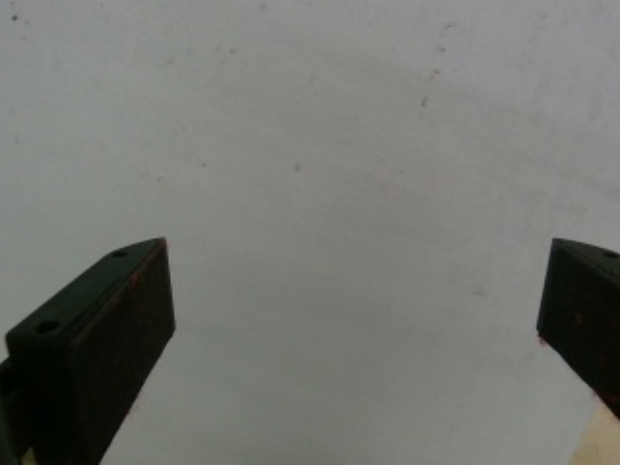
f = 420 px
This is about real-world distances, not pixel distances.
Q1. Tell me the distance between the point at <500, 394> and the point at <16, 84>. Roughly is fine.
A1. Around 25 cm.

Q2. Give the depth of the point at <599, 55> relative to the camera. Roughly is fine.
A2. The camera is 16 cm from the point at <599, 55>.

Q3. 7 cm — is the point at <202, 121> closer than that to the camera? Return a boolean.
A3. false

Q4. What is the distance between the camera and the point at <402, 179>? Roughly is fine.
A4. 17 cm or so.

Q5. Say the depth of the point at <272, 101>. Roughly is fine.
A5. About 17 cm.

Q6. Give me the depth of the point at <500, 394>. Roughly is fine.
A6. It's about 18 cm away.

